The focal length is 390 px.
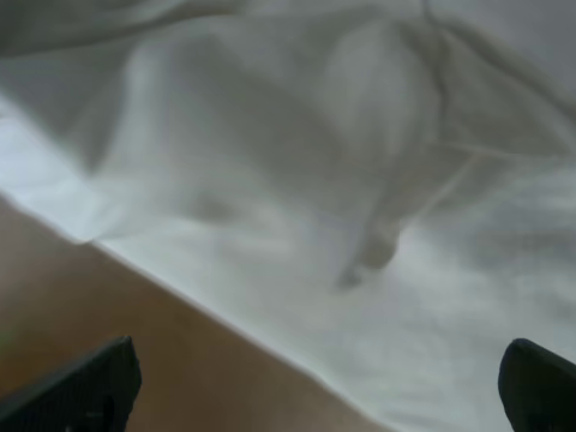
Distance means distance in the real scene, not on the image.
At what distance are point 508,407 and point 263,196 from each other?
11.8 centimetres

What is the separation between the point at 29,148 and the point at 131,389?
12.9cm

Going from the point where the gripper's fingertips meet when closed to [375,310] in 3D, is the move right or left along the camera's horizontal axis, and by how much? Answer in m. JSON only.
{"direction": "right", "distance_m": 0.030}

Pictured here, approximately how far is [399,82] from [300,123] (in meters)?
0.04

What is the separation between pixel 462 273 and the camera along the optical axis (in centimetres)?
14.7

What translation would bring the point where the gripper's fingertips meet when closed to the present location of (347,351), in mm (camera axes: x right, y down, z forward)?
(19, 25, 77)

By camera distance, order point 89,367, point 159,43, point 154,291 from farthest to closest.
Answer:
point 154,291
point 159,43
point 89,367

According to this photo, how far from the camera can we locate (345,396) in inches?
6.95

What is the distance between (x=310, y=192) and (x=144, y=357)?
13.5 cm

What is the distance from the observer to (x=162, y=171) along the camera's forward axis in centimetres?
18.7

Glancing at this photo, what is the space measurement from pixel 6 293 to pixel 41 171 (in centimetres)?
11.5

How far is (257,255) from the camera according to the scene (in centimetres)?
17.9

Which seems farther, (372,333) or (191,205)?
(191,205)

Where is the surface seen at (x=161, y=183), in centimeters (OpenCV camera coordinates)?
(-5.9, -1.5, 18.8)

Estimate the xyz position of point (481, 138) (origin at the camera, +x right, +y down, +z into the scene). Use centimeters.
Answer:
(7.0, -2.8, 13.6)

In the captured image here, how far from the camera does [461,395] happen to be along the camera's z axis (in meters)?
0.16

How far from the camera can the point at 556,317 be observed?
13.7 cm

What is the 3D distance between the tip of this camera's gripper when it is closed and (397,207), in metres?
0.08

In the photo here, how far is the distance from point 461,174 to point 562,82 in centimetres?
4.4

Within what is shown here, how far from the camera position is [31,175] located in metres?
0.18

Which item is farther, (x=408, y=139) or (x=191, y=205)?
(x=191, y=205)

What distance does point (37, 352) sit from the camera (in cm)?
25.2

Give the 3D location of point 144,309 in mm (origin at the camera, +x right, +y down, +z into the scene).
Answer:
(-75, 49, 212)

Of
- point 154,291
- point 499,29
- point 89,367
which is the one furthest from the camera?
point 154,291

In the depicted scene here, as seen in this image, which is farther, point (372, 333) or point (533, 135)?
point (372, 333)

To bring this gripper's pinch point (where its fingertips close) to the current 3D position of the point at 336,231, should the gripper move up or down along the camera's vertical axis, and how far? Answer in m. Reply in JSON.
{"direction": "up", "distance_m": 0.028}

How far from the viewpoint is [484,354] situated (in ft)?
0.49
